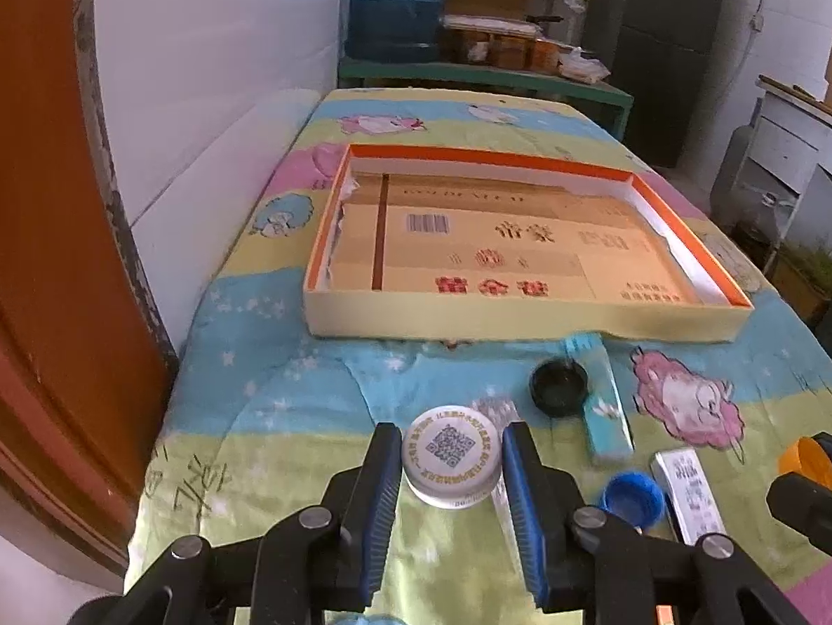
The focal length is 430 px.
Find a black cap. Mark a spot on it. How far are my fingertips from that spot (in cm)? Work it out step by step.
Where the fingertips would meet: pixel (452, 435), depth ~ 13.1 cm
Black cap: pixel (559, 386), depth ~ 21.3 cm
Forward = object depth - fingertip depth = 21.3 - 13.1 = 8.2 cm
Right of the fingertips ~ 5.4 cm
Down from the fingertips ~ -0.3 cm
Straight-line distance = sqrt(forward**2 + right**2 + down**2) = sqrt(8.2**2 + 5.4**2 + (-0.3)**2) = 9.8 cm
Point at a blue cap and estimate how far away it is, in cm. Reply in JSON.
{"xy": [633, 498], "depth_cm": 17.7}
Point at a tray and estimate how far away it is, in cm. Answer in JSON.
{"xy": [515, 321], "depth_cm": 23.8}
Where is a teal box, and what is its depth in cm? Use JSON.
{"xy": [607, 416], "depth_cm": 20.3}
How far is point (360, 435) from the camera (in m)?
0.190
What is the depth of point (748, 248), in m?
1.341
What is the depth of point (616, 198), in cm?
42.4
